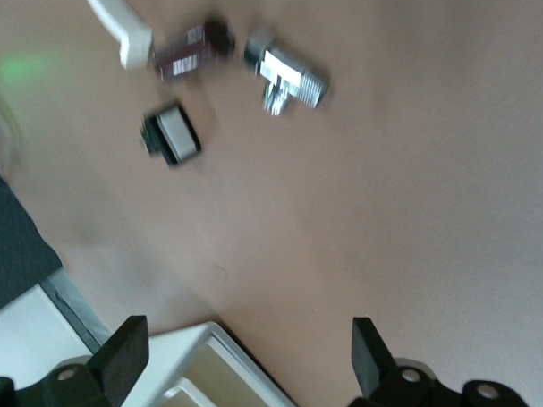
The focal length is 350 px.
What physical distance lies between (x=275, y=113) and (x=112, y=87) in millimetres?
194

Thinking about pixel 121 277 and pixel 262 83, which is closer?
pixel 262 83

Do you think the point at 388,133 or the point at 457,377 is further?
the point at 457,377

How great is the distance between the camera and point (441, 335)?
296 mm

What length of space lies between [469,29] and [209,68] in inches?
7.04

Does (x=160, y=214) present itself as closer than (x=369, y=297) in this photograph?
No

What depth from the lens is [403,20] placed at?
7.45 inches

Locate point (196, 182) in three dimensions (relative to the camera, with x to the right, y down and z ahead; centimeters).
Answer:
(-7.7, -2.1, 35.6)

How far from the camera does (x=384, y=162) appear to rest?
0.239m

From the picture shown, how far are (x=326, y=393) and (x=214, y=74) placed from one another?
41.0 cm

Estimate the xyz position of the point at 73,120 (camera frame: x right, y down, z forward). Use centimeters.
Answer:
(-23.6, -9.9, 41.2)

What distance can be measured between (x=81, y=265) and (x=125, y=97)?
459 millimetres

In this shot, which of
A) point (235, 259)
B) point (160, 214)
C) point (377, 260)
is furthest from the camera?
point (160, 214)

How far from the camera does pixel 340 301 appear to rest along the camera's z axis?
1.117ft

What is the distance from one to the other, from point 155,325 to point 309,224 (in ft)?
1.525

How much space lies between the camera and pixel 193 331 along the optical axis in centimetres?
48.9

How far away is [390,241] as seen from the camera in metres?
0.272

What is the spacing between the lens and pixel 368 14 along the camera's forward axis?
0.197m

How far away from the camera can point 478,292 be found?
0.838ft

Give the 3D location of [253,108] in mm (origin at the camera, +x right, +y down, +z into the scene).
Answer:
(-14, -74, 271)

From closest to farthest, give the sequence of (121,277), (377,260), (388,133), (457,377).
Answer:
(388,133)
(377,260)
(457,377)
(121,277)

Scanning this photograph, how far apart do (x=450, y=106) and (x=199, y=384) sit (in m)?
0.428

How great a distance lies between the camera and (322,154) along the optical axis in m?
0.261
